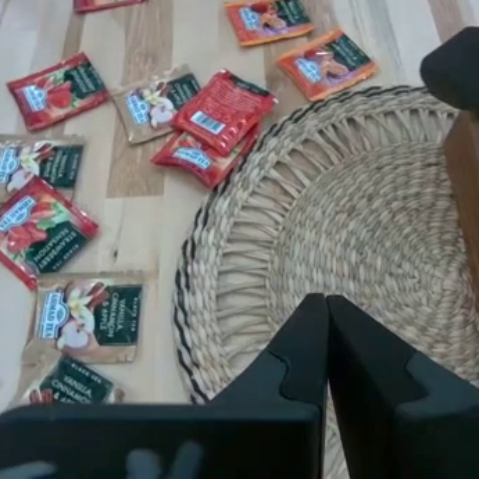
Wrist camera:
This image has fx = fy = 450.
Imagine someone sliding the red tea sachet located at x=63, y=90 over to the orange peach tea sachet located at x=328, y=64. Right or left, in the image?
right

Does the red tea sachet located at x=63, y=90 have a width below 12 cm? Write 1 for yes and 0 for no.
1

